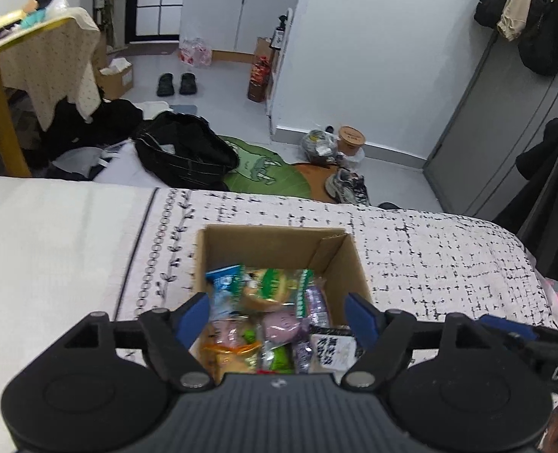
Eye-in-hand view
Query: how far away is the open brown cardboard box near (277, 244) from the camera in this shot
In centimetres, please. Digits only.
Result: 29.3
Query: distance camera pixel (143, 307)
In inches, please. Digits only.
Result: 11.3
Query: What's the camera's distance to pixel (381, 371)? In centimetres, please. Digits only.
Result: 6.1
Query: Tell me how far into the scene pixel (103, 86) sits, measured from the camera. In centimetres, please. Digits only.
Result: 128.3
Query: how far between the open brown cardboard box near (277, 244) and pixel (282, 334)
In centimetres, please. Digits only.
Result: 9.2
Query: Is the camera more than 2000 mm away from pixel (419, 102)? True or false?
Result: false
